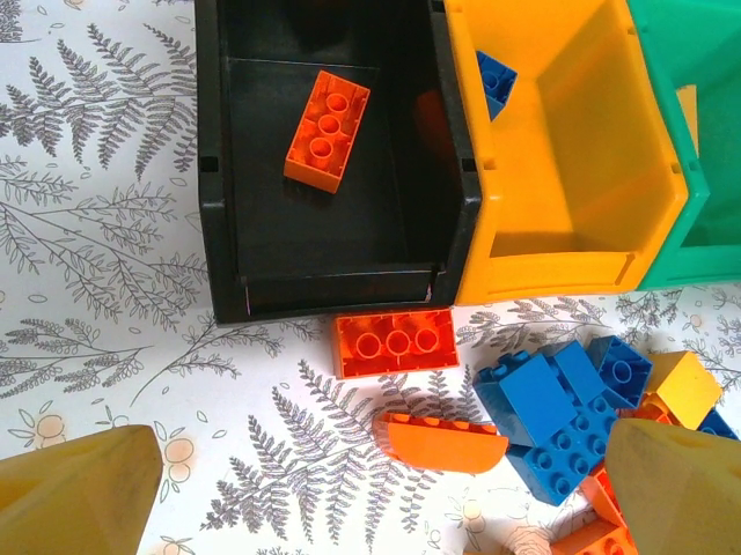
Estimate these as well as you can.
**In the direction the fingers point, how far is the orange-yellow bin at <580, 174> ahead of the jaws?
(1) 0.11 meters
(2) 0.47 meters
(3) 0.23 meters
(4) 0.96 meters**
3

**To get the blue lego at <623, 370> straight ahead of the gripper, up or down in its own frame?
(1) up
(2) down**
2

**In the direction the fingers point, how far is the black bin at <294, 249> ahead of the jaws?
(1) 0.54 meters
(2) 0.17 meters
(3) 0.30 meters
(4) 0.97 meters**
2

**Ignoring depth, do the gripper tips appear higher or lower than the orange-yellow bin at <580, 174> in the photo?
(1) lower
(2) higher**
1

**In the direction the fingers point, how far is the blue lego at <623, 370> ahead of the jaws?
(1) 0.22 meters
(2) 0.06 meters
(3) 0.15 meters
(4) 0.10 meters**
3

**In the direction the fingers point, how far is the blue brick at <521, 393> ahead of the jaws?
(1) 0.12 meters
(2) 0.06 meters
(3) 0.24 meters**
1

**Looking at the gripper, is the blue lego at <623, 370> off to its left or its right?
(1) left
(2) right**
2

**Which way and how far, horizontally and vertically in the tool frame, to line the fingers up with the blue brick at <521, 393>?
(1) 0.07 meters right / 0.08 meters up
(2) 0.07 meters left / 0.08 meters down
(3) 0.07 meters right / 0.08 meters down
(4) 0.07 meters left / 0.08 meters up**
3

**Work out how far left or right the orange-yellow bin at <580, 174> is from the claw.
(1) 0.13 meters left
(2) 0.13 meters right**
2

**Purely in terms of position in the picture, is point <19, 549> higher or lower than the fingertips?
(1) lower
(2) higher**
1

